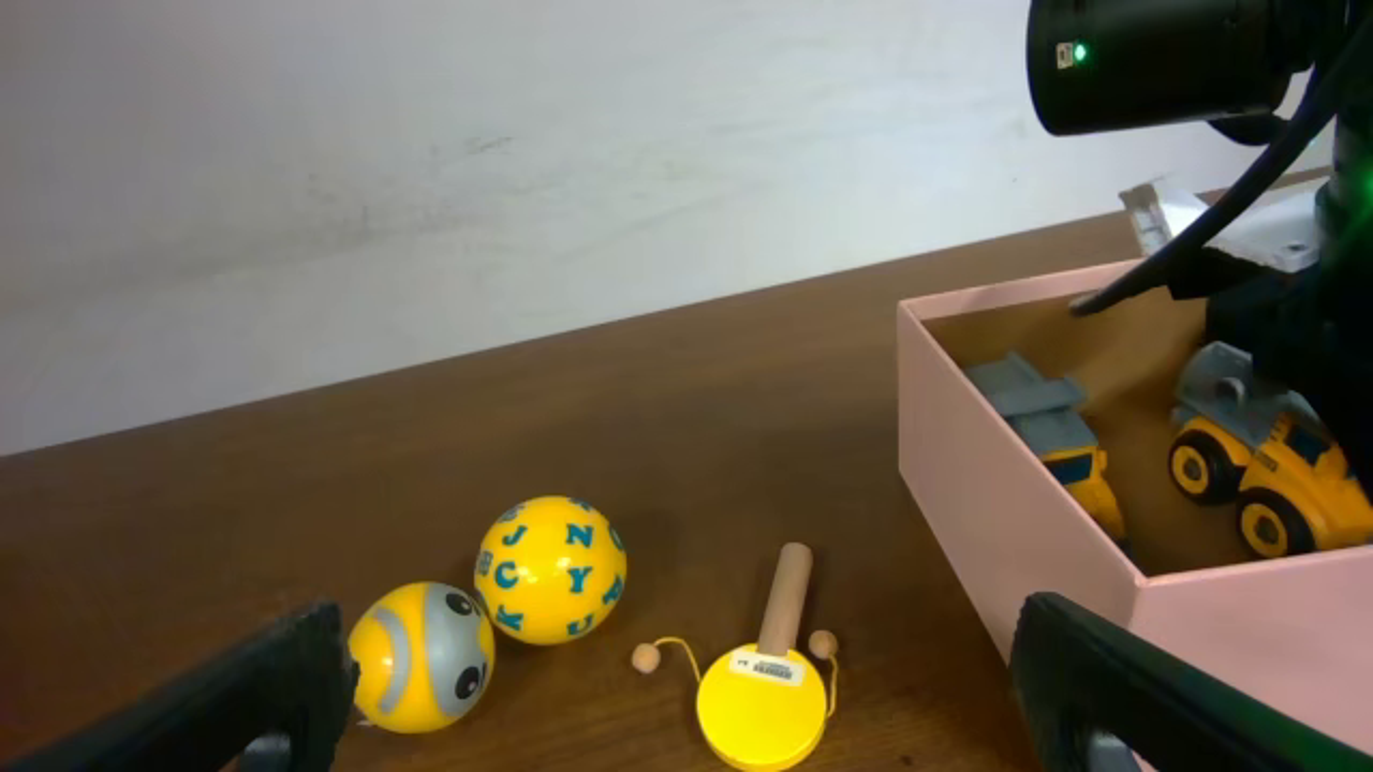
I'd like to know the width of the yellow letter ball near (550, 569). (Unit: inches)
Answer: Maybe 2.4 inches.
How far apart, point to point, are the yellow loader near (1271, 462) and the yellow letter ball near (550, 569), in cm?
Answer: The distance is about 28.1 centimeters.
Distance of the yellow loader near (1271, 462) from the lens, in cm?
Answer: It's roughly 26.1 centimeters from the lens.
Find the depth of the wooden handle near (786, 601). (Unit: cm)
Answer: The camera is 29.9 centimeters from the wooden handle near (786, 601).
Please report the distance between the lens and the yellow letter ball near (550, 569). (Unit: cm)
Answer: About 28.0 centimeters.
